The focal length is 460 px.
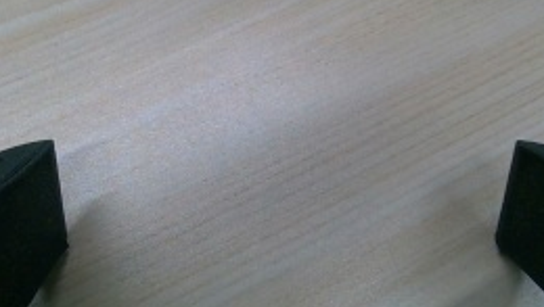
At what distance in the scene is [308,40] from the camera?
0.466ft

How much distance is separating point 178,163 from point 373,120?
55mm

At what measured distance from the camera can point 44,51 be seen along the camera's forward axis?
0.427 ft

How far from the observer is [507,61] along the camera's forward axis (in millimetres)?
142

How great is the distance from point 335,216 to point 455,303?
3.4 centimetres

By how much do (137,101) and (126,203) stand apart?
30mm

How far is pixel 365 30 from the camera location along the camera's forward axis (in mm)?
145

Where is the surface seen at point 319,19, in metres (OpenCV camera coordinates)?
(0.015, -0.043, 0.146)

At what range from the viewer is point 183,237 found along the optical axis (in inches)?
4.39

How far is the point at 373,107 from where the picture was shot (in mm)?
132

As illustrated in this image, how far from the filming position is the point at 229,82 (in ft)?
0.430

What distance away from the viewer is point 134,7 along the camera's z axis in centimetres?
14.0

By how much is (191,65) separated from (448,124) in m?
0.075

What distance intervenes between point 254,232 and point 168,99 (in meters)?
0.045

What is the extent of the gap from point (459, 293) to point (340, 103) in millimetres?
57

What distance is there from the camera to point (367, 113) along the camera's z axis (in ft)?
0.429

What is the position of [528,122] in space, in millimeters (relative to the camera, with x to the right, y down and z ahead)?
(73, -9, 134)

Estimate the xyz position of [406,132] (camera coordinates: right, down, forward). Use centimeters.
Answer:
(3.7, -0.6, 12.8)
